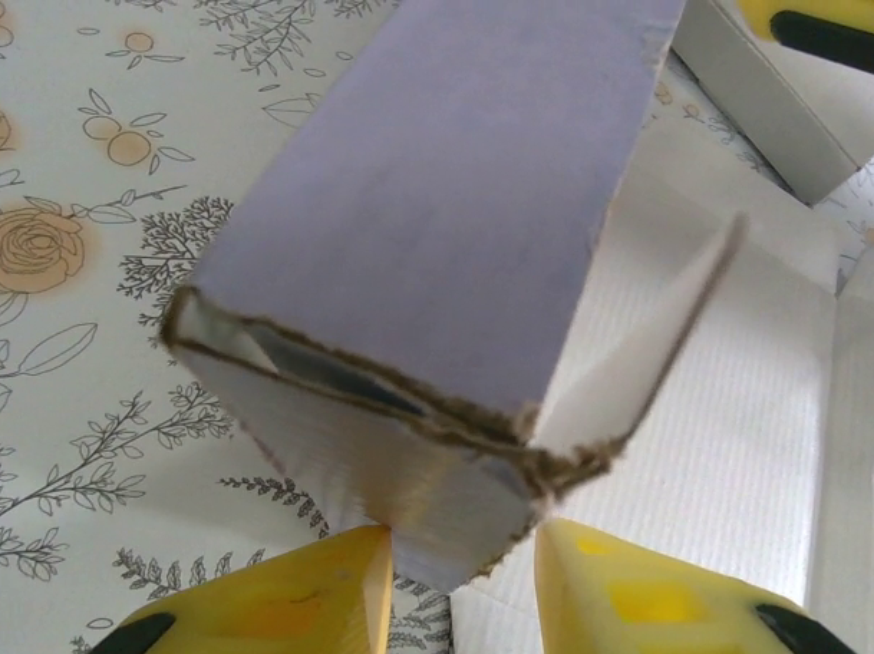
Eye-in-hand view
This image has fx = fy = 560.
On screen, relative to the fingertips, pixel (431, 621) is lower.
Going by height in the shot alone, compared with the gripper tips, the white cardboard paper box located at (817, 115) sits higher.
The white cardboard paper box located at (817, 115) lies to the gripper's right.
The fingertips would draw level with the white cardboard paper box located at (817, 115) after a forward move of 20.7 centimeters.
